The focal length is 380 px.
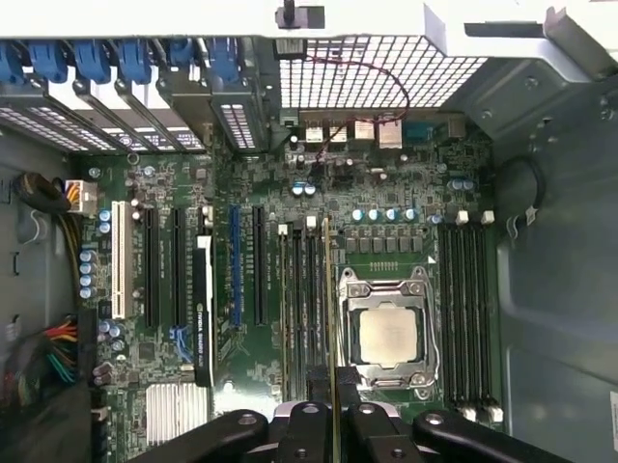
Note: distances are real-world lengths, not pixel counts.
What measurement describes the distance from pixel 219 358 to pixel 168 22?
0.17 metres

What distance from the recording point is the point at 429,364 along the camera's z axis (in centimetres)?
29.3

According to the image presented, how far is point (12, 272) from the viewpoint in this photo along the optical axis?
0.742 ft

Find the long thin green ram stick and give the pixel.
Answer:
(328, 290)

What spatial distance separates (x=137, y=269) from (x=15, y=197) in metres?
0.09

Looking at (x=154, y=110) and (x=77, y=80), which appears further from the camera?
(x=154, y=110)

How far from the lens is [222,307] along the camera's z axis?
9.29 inches

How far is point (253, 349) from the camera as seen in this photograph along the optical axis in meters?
0.29

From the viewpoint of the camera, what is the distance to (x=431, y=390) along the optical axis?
293mm

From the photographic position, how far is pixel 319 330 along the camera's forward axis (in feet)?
0.96

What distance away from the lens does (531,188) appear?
25.7 centimetres

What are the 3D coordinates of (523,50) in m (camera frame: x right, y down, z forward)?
(0.097, -0.083, 0.170)

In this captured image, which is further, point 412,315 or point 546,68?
point 412,315

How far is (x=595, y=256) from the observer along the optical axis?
20.4cm

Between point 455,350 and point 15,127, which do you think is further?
point 455,350

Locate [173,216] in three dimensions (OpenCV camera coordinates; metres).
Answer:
(-0.101, -0.015, 0.285)

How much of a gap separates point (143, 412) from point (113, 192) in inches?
6.62

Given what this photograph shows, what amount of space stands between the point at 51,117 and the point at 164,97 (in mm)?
74
